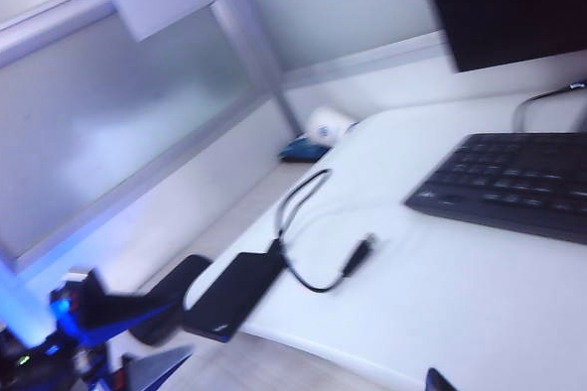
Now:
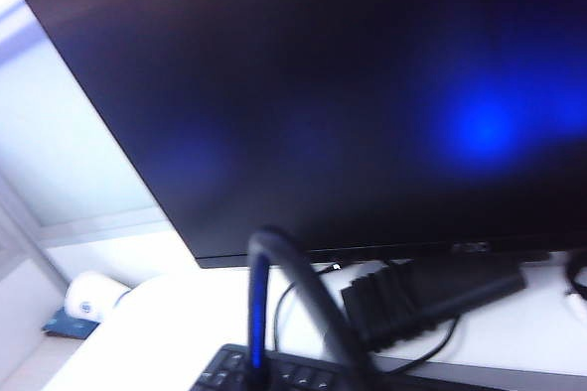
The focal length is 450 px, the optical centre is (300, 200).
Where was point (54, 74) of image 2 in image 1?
out of view
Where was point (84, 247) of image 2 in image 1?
[320, 87]
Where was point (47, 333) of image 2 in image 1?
[282, 159]
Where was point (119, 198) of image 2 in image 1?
[362, 38]
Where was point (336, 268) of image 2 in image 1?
[575, 87]
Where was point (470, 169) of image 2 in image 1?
out of view
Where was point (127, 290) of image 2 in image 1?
[356, 122]
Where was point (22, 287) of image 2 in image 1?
[266, 120]
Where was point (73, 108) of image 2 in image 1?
out of view
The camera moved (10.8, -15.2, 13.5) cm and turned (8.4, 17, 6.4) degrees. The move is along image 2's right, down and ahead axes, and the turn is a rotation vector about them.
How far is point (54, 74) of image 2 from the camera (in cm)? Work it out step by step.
Match in image 1: out of view, so can't triangulate
Estimated depth ≈ 54.4 cm
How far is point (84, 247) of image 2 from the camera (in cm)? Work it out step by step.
Match in image 1: (320, 87)
Lens distortion: small
Without the rotation = (320, 87) rotated by (-8.4, -17, -6.4) degrees = (176, 159)
Disparity in x = 176 - 84 = 92 px
Pixels from centre = 176 - 300 = -124 px
Depth = (focal length · move right - pixels from centre · move ahead) / disparity = (450 · 10.8 - (-124) · 13.5) / 92 = (4860 - (-1674)) / 92 = 6534 / 92 = 71.0 cm
